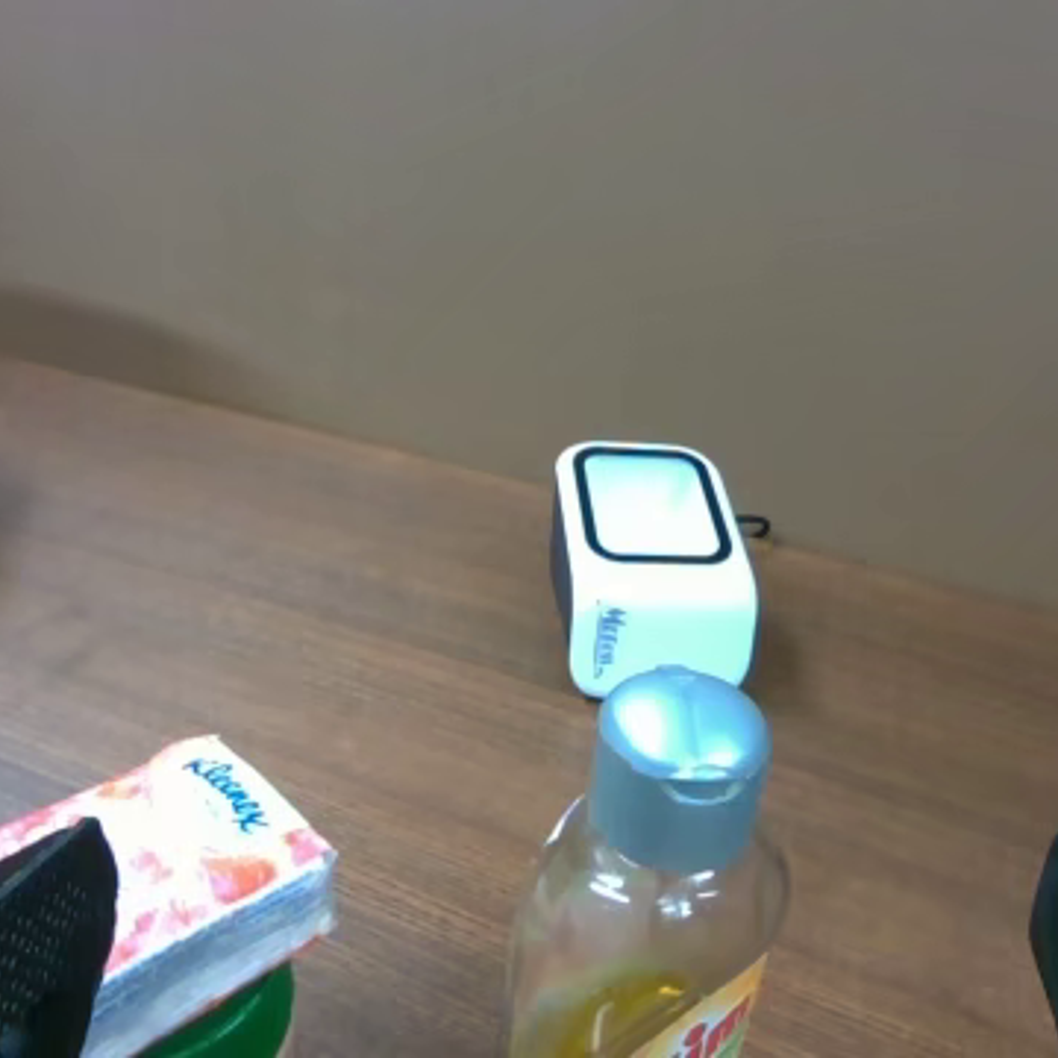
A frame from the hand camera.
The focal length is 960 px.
[request] To crop this photo so the red-and-white packet near 221,856 stays in but the white box-shaped barcode scanner is cut off, which side should I trim from, right or left?
[reply] right
[request] Moving your eyes upward from the bottom of the picture, which do you hit first: the silver cap near 680,762 or the white box-shaped barcode scanner?
[reply] the silver cap
[request] Which appears later when sweeping across the photo from left to right, the red-and-white packet near 221,856 or the white box-shaped barcode scanner?
[reply] the white box-shaped barcode scanner
[request] If the photo is revealed on screen with a downward wipe, which of the silver cap near 680,762 or the white box-shaped barcode scanner shows up first?
[reply] the white box-shaped barcode scanner
